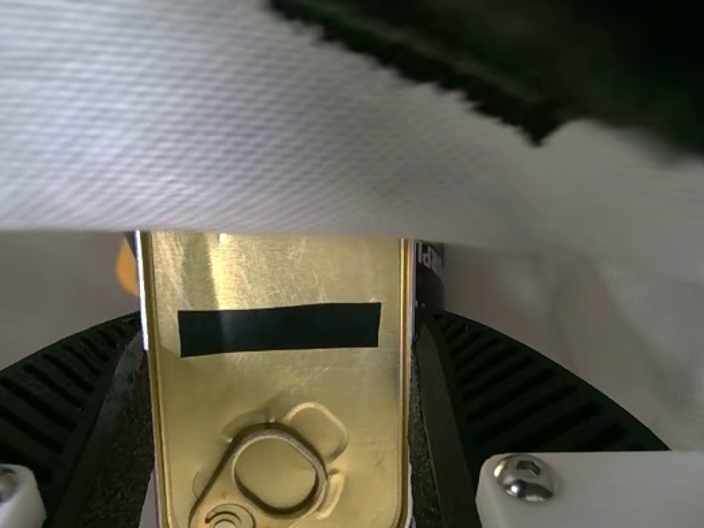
camera-nearest of the spot at (286, 414) and the spot at (101, 423)	the spot at (101, 423)
the spot at (345, 507) / the spot at (251, 330) distance	0.044 metres
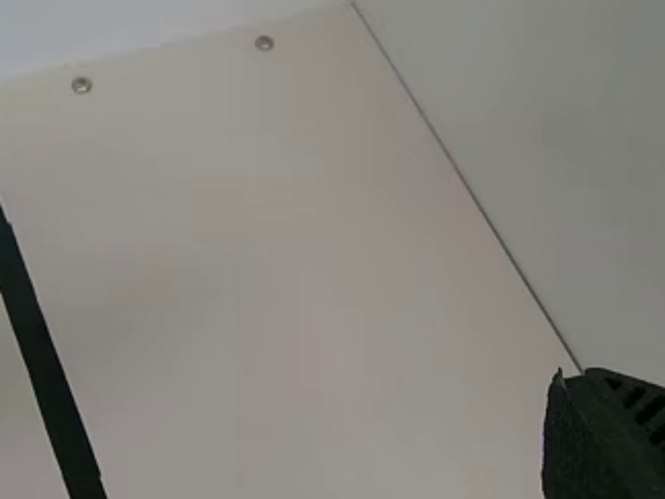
camera-nearest of the spot at (647, 235) and the spot at (532, 218)	the spot at (647, 235)
the spot at (532, 218) / the spot at (140, 150) distance	0.267 metres
